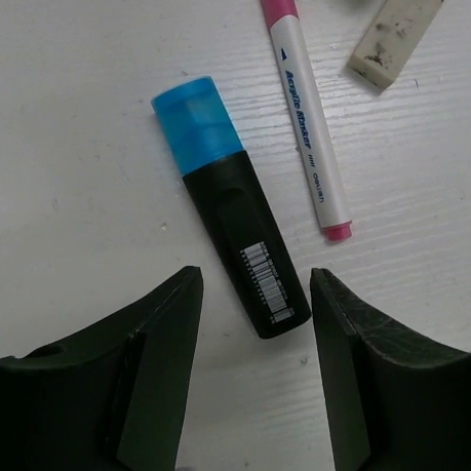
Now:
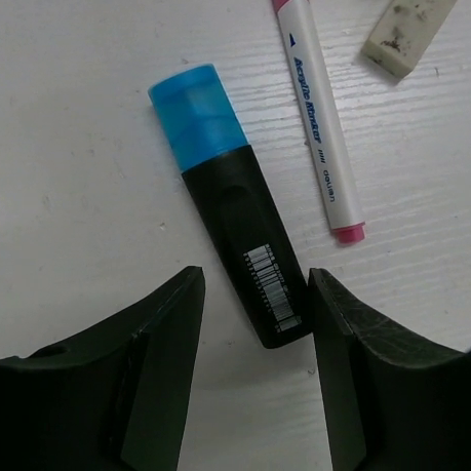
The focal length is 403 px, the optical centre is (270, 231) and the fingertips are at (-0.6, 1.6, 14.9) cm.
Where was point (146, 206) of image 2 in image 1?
[148, 208]
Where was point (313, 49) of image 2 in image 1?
[303, 63]
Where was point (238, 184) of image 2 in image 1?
[235, 186]
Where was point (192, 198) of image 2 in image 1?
[192, 200]
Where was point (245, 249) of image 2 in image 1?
[241, 246]
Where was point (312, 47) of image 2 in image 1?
[302, 61]
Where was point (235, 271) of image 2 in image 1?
[232, 267]
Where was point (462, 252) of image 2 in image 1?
[441, 249]
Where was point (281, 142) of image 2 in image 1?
[274, 147]
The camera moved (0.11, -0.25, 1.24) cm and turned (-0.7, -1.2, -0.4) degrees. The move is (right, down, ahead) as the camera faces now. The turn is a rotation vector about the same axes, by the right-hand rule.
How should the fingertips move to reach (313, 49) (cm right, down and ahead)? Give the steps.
Same point in image 1: (303, 63)
Lens distortion: small
With the camera's turn undone = (303, 63) rotated by (0.7, 1.2, 0.4) degrees = (313, 57)
Disparity in y = 57 - 49 = 8 px, too small to triangulate
Estimated depth: about 14.7 cm
Right of the camera = (x - centre x) * depth / focal length = (313 - 270) * 14.7 / 403 = 1.6 cm
Down from the camera = (y - centre y) * depth / focal length = (49 - 231) * 14.7 / 403 = -6.6 cm
From the fingertips = (right, down, depth) - fingertips = (1.6, -6.6, 14.7) - (-0.6, 1.6, 14.9) = (2.2, -8.2, -0.2) cm
Between the fingers? no
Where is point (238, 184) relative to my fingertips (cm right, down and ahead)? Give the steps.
Same point in image 1: (235, 186)
Lens distortion: small
With the camera's turn undone = (235, 186) rotated by (0.7, 1.2, 0.4) degrees = (244, 181)
Disparity in x = 244 - 238 = 6 px, too small to triangulate
Estimated depth: about 14.2 cm
Right of the camera = (x - centre x) * depth / focal length = (238 - 270) * 14.2 / 403 = -1.1 cm
Down from the camera = (y - centre y) * depth / focal length = (184 - 231) * 14.2 / 403 = -1.7 cm
From the fingertips = (right, down, depth) - fingertips = (-1.1, -1.7, 14.2) - (-0.6, 1.6, 14.9) = (-0.5, -3.3, -0.7) cm
Between the fingers? no
